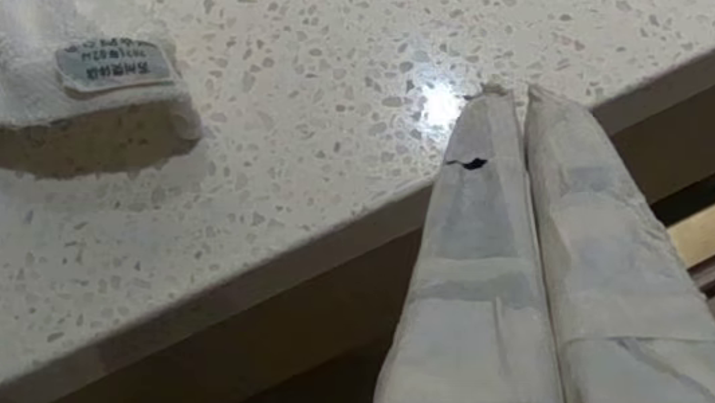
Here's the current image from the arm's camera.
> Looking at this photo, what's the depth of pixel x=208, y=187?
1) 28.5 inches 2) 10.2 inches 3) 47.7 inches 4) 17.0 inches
2
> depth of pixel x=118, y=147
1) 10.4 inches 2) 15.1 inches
1
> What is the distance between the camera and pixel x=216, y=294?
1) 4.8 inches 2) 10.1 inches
2
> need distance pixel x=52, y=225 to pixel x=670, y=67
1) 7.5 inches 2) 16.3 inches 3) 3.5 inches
1
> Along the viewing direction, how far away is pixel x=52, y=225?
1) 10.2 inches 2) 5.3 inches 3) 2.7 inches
1
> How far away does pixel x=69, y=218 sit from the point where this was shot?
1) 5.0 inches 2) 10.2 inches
2
